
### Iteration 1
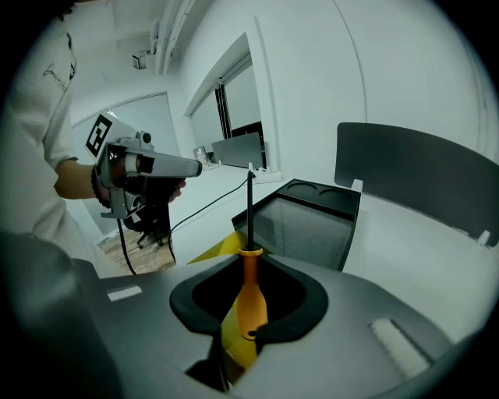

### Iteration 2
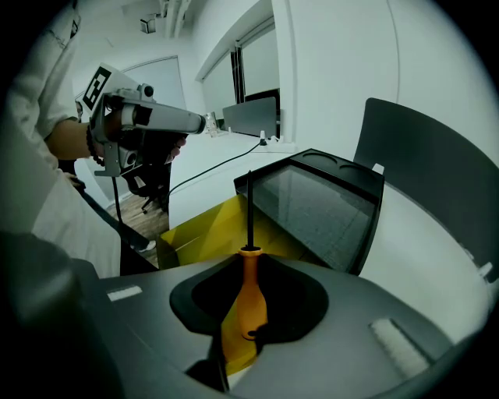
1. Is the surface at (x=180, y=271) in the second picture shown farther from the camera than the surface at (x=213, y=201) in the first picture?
no
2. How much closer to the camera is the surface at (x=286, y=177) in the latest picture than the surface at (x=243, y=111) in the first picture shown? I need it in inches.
30.8 inches
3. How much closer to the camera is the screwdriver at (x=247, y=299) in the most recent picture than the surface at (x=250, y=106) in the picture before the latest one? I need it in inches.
31.8 inches
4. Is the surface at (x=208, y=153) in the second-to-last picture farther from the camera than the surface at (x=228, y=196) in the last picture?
yes
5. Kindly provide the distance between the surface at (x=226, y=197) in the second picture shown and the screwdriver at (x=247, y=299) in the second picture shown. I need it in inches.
roughly 8.8 inches
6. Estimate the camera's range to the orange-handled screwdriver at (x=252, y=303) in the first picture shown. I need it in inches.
roughly 4.0 inches
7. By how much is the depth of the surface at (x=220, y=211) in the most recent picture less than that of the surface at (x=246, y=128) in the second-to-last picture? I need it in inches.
33.9 inches
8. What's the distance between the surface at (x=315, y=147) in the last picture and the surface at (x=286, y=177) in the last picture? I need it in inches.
roughly 18.5 inches
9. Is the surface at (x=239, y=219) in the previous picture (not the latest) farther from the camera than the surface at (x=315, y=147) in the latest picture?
no
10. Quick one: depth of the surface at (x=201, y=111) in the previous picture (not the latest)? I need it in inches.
roughly 61.3 inches
